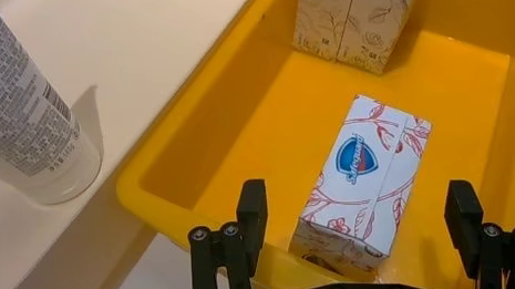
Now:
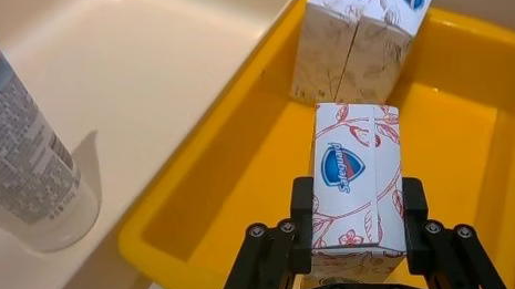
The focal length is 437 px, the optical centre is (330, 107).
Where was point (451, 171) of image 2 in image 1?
[461, 119]
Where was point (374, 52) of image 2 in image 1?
out of view
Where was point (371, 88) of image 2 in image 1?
[377, 32]
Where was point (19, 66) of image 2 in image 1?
[15, 22]
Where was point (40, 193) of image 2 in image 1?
[37, 143]
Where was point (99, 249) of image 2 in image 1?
[96, 196]
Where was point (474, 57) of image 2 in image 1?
out of view
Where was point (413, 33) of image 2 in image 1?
out of view
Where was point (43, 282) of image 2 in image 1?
[49, 234]
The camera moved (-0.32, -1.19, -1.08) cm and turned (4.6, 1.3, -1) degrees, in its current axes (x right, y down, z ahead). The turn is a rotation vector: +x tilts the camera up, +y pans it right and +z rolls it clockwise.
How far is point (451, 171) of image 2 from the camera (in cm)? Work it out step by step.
Match in image 1: (461, 119)
Lens distortion: small
With the camera's turn undone = (461, 119) rotated by (-4.6, -1.3, 1) degrees = (450, 156)
Parallax in y = 156 − 171 = -15 px
Pixels from centre = 156 − 107 = 49 px
Depth = (focal length × move down − pixels from centre × move ahead) / parallax = (437 × (-1.19) − 49 × (-1.08)) / (-15) = (-520.03 − (-52.92)) / (-15) = -467.11 / (-15) = 31.1 cm
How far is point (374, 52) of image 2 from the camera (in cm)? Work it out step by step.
Match in image 1: out of view, so can't triangulate
Depth by eye ≈ 27.8 cm
